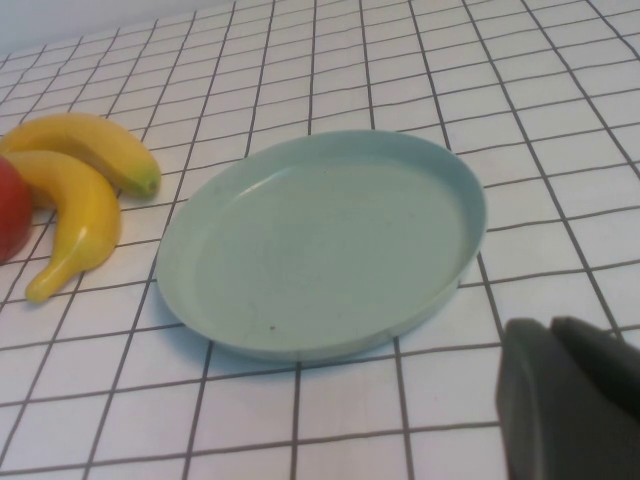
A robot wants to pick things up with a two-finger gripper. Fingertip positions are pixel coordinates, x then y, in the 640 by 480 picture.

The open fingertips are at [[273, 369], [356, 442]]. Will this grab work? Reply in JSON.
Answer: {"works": false, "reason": "finger_hits_object"}

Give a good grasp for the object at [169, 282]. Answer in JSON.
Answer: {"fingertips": [[398, 275], [485, 330]]}

